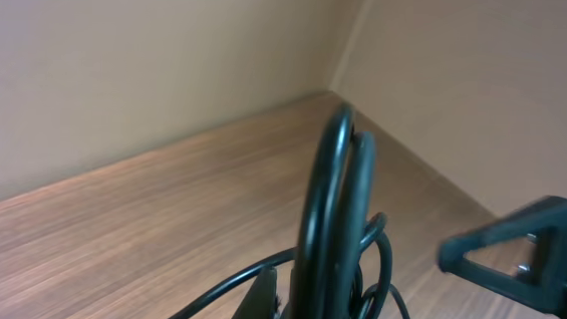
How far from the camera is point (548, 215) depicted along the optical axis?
0.173 m

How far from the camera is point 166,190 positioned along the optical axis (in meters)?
0.587

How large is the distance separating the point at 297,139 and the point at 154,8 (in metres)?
0.405

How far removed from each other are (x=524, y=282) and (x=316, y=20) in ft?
2.264

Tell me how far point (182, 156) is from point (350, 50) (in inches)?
21.17

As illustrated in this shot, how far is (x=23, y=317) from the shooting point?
15.74 inches

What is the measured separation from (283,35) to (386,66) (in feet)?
0.945

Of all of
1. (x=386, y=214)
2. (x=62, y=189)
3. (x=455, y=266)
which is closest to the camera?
(x=455, y=266)

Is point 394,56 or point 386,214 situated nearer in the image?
point 386,214

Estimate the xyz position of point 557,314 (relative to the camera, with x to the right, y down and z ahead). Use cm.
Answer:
(15.7, 8.9, 18.1)

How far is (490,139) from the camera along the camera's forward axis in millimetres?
700

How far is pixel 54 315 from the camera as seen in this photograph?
409 millimetres

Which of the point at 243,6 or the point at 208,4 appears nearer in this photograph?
the point at 208,4

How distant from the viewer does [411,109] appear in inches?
32.00

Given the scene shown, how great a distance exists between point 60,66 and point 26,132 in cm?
11.7

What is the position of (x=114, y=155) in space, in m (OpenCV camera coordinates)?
(-0.319, -0.007, 0.616)

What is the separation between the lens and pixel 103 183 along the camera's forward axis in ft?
1.862

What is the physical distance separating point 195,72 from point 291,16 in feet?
0.789

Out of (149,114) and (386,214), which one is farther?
(386,214)

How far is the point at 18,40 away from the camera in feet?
1.331

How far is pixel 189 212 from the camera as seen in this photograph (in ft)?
1.853

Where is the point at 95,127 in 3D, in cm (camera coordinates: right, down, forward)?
(-31.9, -5.4, 55.4)

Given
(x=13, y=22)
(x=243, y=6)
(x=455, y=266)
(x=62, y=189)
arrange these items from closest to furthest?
(x=455, y=266)
(x=13, y=22)
(x=62, y=189)
(x=243, y=6)
